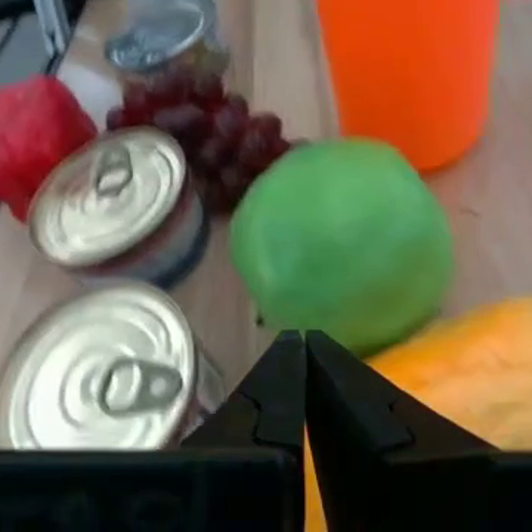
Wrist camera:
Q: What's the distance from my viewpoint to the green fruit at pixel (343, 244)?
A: Its depth is about 15 centimeters.
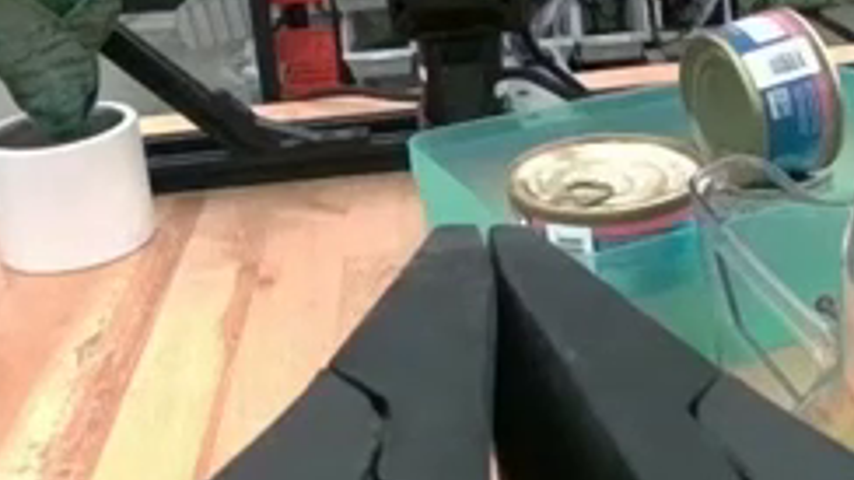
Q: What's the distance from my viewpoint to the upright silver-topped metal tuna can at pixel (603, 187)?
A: Its depth is about 46 centimeters.
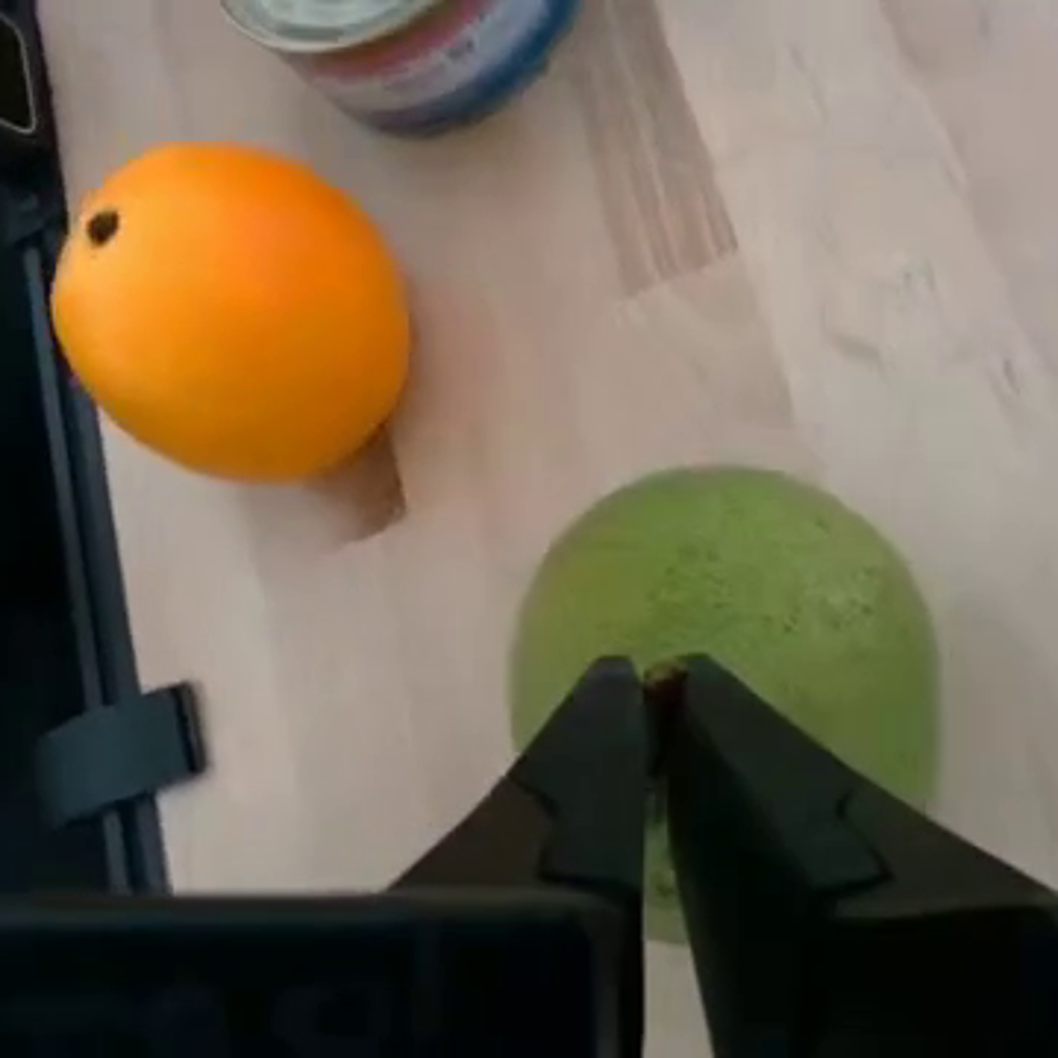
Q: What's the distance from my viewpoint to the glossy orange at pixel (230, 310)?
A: Its depth is about 18 centimeters.
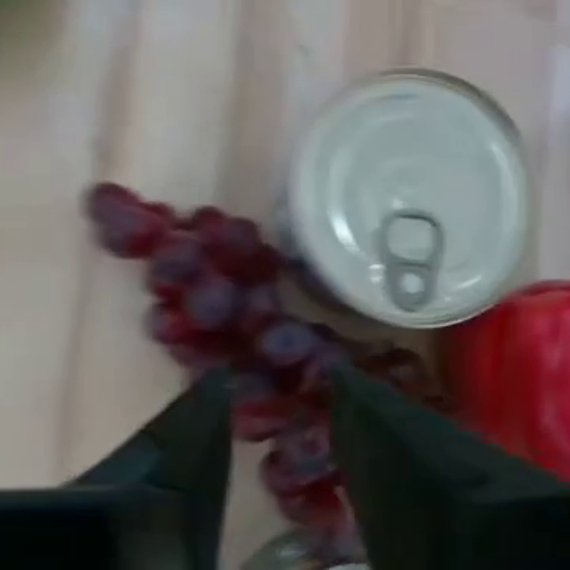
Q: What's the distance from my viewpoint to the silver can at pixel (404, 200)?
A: Its depth is about 17 centimeters.
